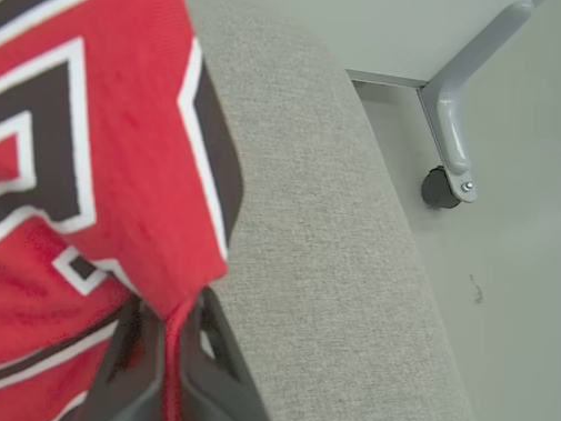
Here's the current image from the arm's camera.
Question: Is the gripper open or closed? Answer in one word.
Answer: Closed

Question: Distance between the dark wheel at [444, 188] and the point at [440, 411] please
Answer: 22.7 in

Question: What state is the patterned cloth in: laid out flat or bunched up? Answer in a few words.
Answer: Bunched up and creased

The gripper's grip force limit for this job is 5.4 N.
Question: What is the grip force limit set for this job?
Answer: The grip force limit is 5.4 N.

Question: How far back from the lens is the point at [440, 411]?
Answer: 10.7 in

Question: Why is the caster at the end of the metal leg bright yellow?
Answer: The caster isn't yellow; it is black.

